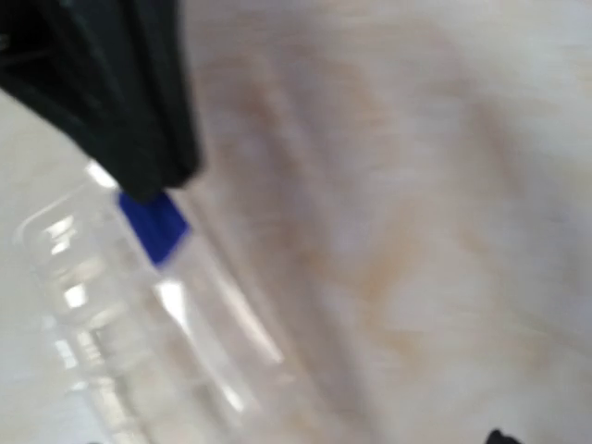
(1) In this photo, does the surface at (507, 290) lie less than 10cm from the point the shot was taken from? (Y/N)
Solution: N
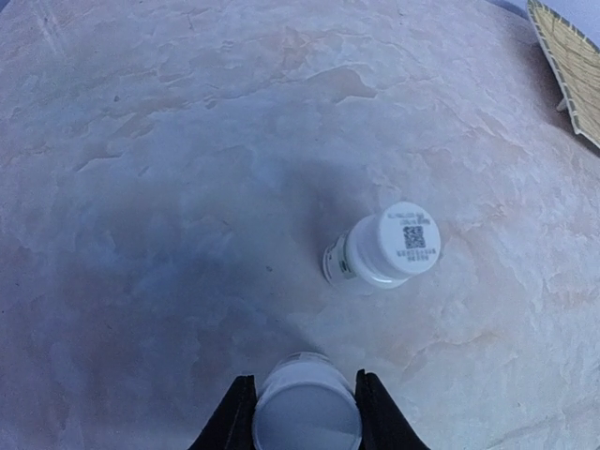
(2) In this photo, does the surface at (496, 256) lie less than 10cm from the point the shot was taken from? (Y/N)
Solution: N
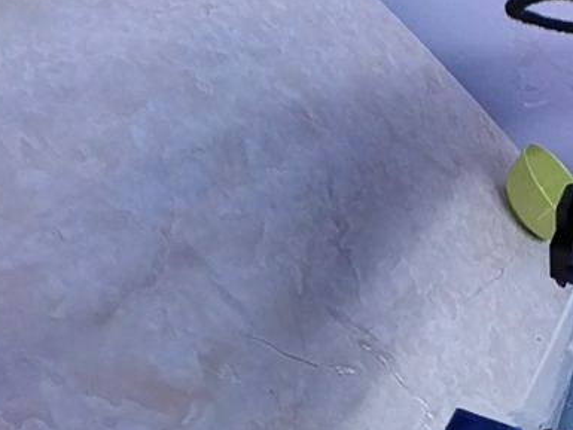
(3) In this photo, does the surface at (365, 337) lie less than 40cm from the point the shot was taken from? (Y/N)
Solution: Y
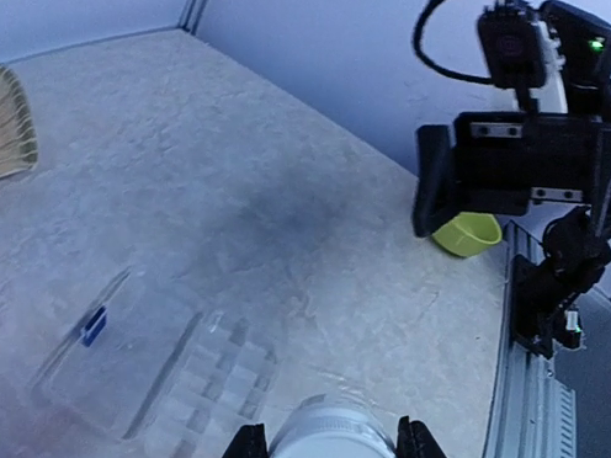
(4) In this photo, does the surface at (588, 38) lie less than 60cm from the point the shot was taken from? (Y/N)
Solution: Y
